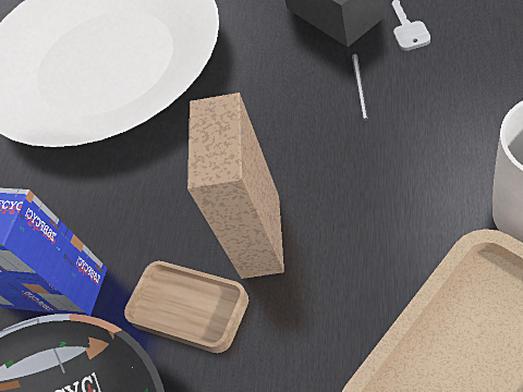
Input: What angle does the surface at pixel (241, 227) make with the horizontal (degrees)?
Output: around 90°
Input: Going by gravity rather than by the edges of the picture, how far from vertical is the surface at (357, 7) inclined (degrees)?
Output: around 0°
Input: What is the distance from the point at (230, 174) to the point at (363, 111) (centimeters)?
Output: around 17 centimeters
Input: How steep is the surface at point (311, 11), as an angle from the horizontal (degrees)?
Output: around 90°
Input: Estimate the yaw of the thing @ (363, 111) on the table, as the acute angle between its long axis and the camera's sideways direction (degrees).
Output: around 88°
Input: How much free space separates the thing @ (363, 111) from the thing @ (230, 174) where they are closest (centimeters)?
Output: around 8 centimeters
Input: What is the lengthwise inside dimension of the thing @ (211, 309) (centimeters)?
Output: around 6 centimeters
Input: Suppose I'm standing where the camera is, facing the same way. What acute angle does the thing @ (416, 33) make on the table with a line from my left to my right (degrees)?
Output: around 79°
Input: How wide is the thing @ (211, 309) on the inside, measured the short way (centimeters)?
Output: around 4 centimeters
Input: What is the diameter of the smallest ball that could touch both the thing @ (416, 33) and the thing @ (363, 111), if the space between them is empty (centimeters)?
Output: around 3 centimeters
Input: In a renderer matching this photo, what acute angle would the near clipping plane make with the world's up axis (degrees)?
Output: around 55°
